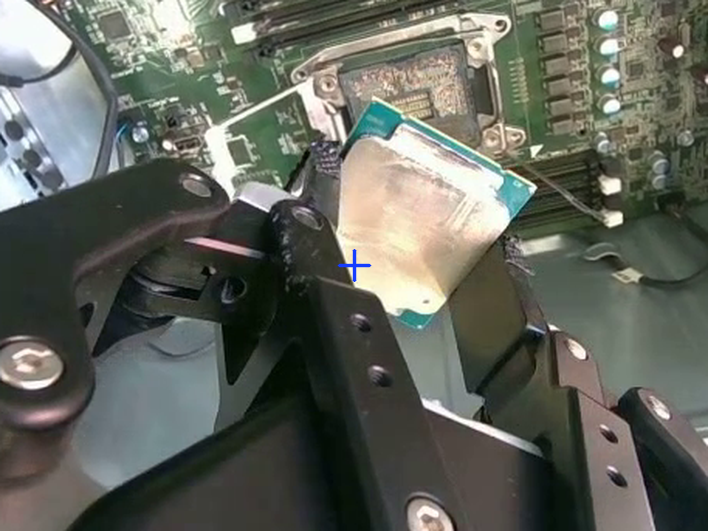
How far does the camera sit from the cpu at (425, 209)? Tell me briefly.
Somewhere near 143 mm.
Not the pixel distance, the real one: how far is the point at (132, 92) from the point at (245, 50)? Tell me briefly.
About 60 mm.
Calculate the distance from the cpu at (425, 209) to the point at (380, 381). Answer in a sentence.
The distance is about 70 mm.
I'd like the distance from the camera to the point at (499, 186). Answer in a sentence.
The camera is 141 mm from the point at (499, 186).
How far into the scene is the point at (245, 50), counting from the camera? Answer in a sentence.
The depth is 283 mm.
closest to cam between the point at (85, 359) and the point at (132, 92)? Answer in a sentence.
The point at (85, 359) is closer to the camera.
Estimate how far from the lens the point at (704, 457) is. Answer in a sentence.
I'd estimate 100 mm.
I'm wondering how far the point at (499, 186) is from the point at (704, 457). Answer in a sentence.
I'd say 69 mm.
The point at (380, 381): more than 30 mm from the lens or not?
yes
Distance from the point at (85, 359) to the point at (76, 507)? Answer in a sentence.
It comes to 15 mm.
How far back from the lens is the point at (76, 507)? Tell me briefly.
Somewhere near 61 mm.
